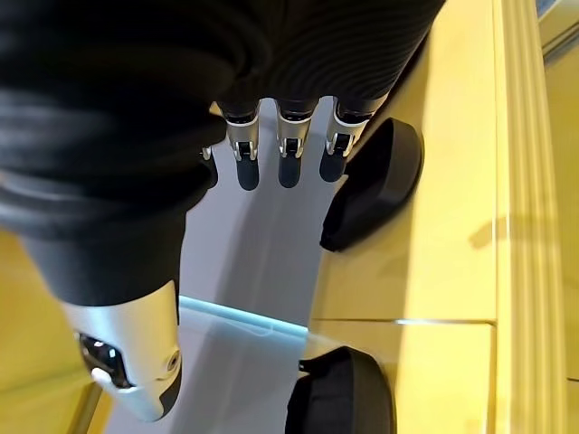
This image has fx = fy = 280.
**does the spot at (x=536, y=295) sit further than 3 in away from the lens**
Yes

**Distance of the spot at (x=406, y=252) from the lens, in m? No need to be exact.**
0.26 m

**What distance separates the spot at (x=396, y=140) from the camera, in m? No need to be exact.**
0.27 m

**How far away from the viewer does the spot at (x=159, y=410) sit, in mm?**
86 mm

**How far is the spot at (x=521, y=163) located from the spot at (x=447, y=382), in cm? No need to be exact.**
14 cm

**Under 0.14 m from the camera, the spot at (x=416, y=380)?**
No

